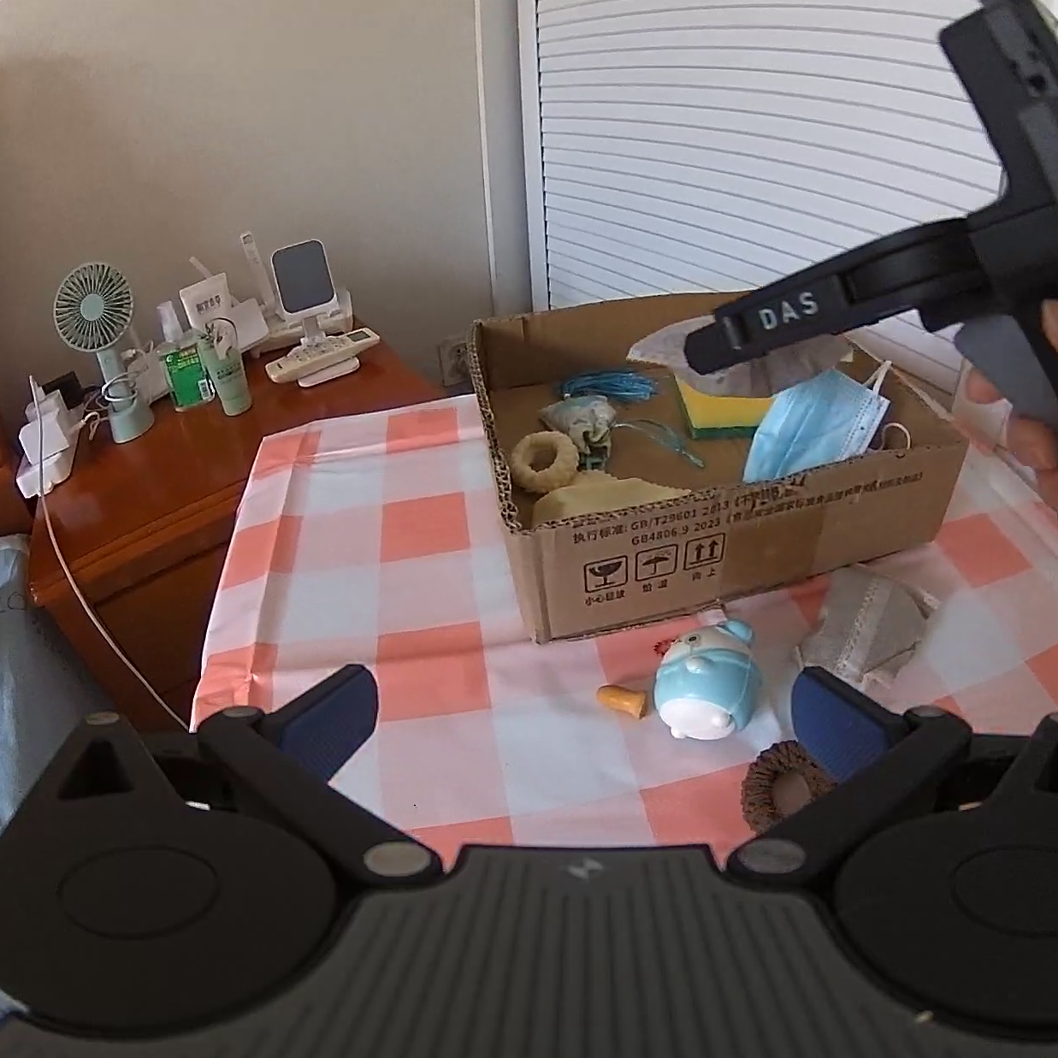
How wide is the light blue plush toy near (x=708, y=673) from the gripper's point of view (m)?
It measures about 0.045 m.
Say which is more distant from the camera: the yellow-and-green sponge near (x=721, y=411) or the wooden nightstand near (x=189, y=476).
Probably the wooden nightstand.
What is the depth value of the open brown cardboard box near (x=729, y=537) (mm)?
About 289 mm.
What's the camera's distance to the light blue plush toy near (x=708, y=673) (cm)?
The camera is 24.3 cm from the light blue plush toy near (x=708, y=673).
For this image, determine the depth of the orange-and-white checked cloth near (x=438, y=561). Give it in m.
That's 0.356 m.
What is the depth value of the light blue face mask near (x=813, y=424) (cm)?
33.5 cm or so.
